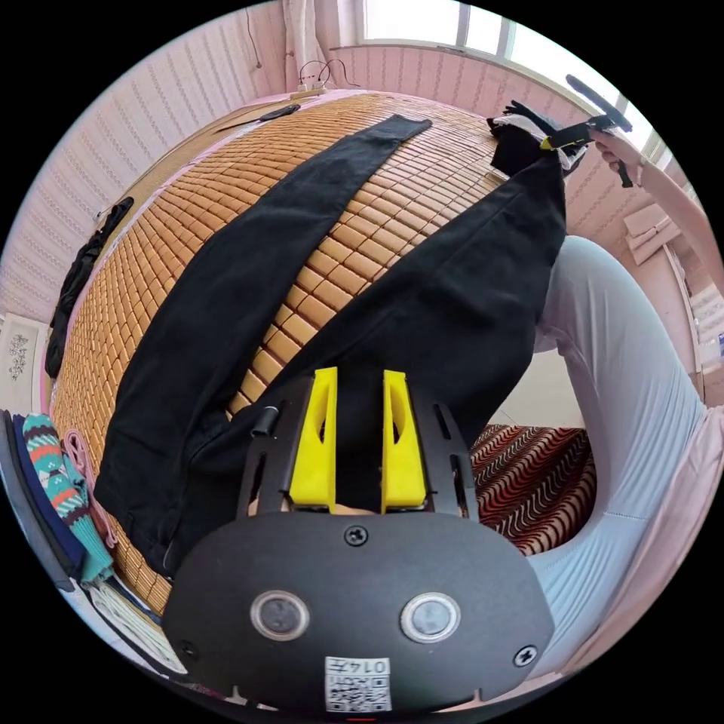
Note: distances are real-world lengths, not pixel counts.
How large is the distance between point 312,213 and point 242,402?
9.05 inches

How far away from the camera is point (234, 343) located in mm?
180

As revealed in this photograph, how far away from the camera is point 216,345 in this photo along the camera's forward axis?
0.180m

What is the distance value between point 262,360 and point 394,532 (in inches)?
7.14

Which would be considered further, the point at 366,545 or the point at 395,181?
the point at 395,181

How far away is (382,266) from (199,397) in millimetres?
223

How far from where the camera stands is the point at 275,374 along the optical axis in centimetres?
18.1

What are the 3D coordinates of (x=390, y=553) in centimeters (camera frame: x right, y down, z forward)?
(0.6, 4.6, 4.1)

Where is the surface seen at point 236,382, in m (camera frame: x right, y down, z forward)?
(-0.121, 0.013, 0.178)

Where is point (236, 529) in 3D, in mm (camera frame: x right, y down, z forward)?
(-36, 45, 43)

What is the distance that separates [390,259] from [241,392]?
0.646 ft

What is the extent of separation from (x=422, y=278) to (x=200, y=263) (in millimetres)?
271

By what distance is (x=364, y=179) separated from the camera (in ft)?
0.747

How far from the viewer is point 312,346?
0.559 feet

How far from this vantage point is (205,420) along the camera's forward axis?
164 millimetres

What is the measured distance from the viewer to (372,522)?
0.048m

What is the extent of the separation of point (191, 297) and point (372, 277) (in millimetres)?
214

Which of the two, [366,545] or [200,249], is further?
[200,249]

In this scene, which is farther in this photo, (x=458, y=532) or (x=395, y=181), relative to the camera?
(x=395, y=181)

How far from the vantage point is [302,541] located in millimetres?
43

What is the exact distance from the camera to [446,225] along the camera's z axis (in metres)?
0.198
